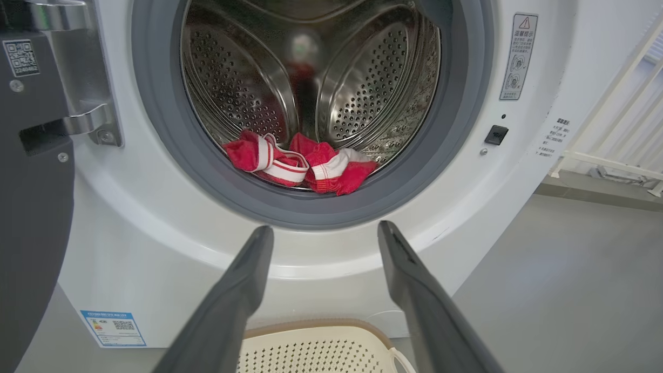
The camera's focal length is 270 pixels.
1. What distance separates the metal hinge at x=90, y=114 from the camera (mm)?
193 mm
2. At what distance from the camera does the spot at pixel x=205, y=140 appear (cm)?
28.1 cm
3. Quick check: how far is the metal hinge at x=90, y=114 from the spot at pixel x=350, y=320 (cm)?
40.4 cm
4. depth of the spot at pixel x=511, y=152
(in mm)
303 mm
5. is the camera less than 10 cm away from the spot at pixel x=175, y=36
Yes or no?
no
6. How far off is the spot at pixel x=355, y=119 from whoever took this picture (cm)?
57.6 cm
